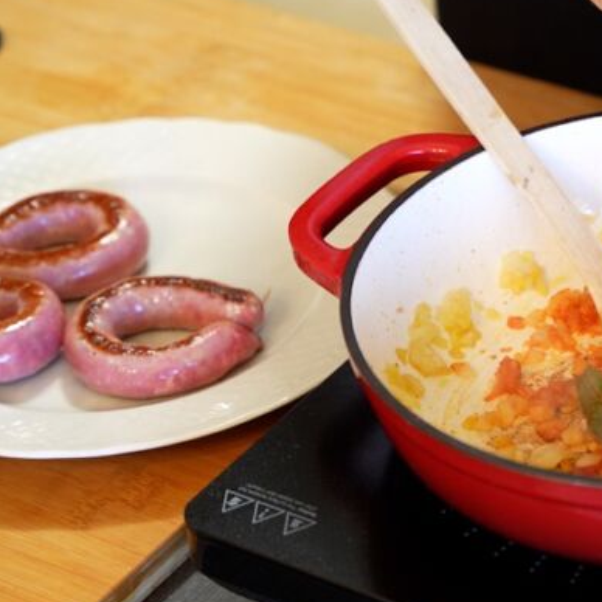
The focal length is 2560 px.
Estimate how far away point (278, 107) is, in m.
1.404
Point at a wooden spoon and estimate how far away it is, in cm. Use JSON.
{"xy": [601, 272], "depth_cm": 114.4}
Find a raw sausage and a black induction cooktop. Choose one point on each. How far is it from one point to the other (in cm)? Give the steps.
Raw sausage: at (160, 311), depth ≈ 120.5 cm
Black induction cooktop: at (520, 595), depth ≈ 101.9 cm
Offset across the image ≈ 20.9 cm
Depth offset = 120.5 - 101.9 = 18.6 cm
Straight-line distance = √(offset across the image² + depth offset²) = √(20.9² + 18.6²) = 28.0 cm
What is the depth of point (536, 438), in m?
1.121
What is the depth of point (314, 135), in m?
1.379
